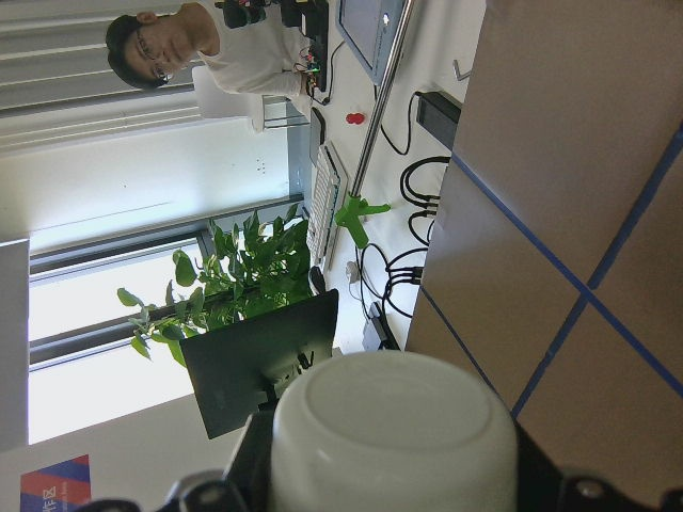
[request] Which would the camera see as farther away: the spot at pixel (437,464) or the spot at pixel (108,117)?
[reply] The spot at pixel (108,117).
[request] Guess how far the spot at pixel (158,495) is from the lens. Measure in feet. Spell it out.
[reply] Seven feet.
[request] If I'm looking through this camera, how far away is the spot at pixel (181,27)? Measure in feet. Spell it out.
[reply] Four feet.
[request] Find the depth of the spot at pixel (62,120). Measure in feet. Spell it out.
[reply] Ten feet.
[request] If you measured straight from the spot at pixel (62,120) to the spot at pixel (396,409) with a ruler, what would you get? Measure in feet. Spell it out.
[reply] Twelve feet.
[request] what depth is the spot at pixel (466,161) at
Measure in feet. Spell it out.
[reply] Two feet.
